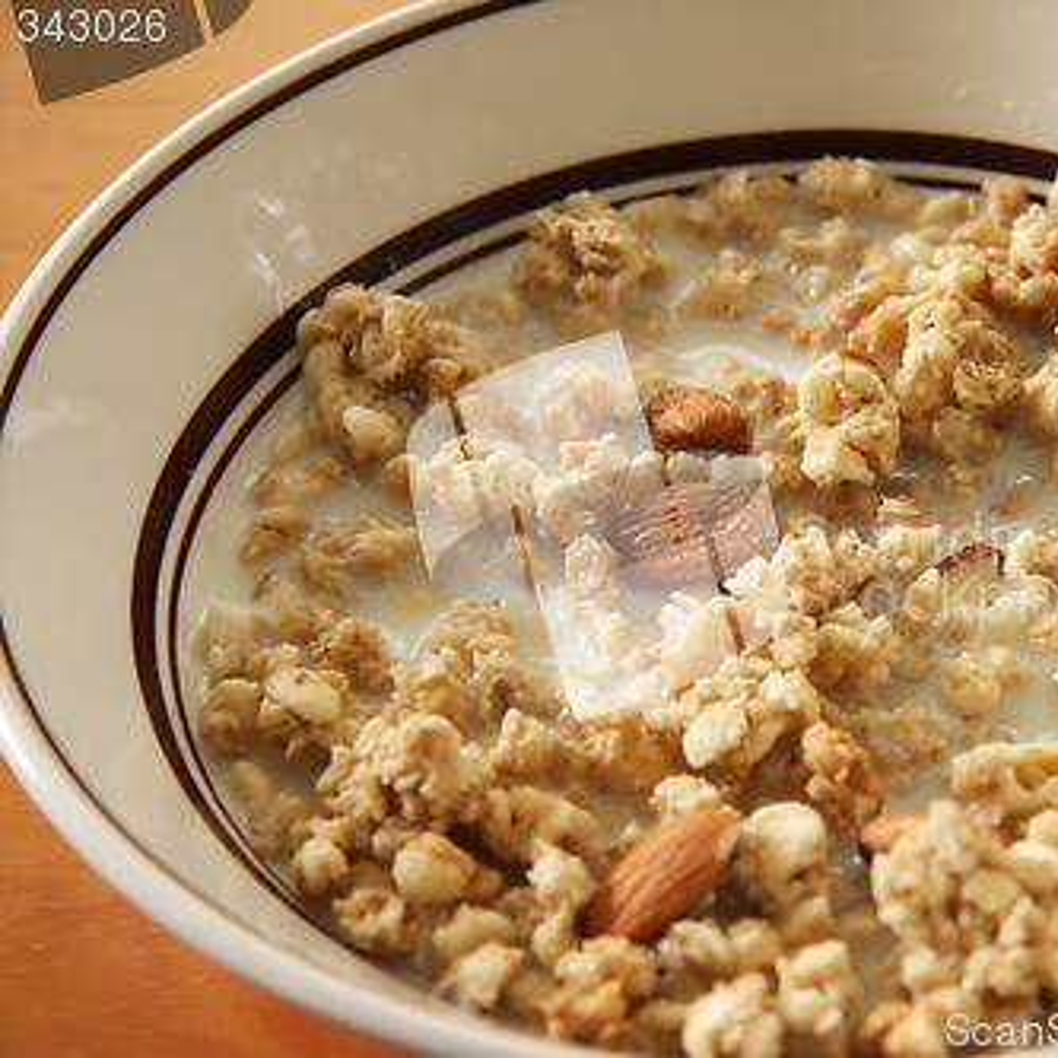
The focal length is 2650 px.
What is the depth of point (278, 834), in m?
0.329
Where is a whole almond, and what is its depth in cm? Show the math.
Position in the image: (691, 535)
Edge pixels: (617, 554), (767, 513)
Size in pixels = √((767 − 617)² + (554 − 513)²) = 156 px
Real size ≈ 2.1 cm
Distance from the camera = focal length × real size ÷ size in pixels = 2650 × 2.1 ÷ 156 = 35.7 cm
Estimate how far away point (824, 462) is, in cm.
36.1
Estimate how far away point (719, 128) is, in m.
0.417
